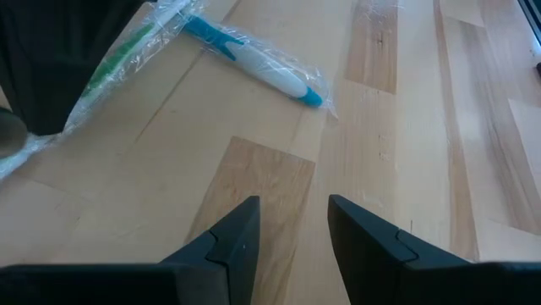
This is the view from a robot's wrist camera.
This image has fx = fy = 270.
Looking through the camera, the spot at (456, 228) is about 5.4 inches away.
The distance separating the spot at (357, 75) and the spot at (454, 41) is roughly 4.7 inches.
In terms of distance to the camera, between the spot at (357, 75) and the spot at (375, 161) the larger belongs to the spot at (357, 75).
